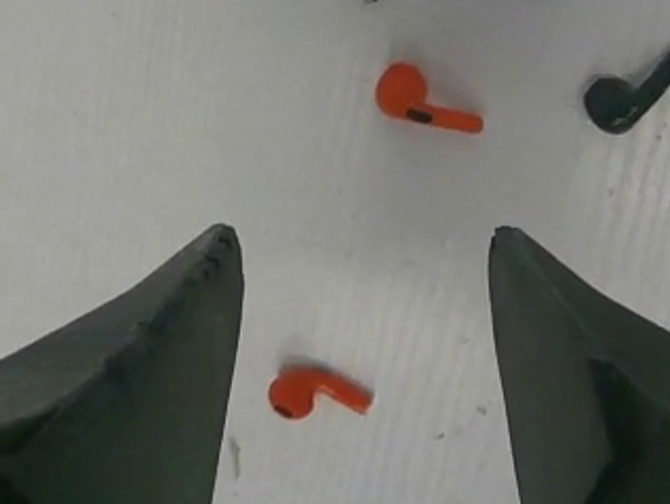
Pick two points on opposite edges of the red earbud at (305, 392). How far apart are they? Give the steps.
True size: about 3.1 cm
Edges: (270, 392), (367, 392)
Apparent size = 367 - 270 = 97 px
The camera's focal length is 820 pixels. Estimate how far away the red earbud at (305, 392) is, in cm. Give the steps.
Distance from the camera = focal length * true size / apparent size = 820 * 3.1 / 97 = 26.2 cm
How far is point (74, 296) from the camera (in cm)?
27.8
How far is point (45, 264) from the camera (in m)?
0.28
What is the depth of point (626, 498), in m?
0.07
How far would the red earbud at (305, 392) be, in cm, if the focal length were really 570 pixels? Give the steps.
Distance from the camera = focal length * true size / apparent size = 570 * 3.1 / 97 = 18.2 cm
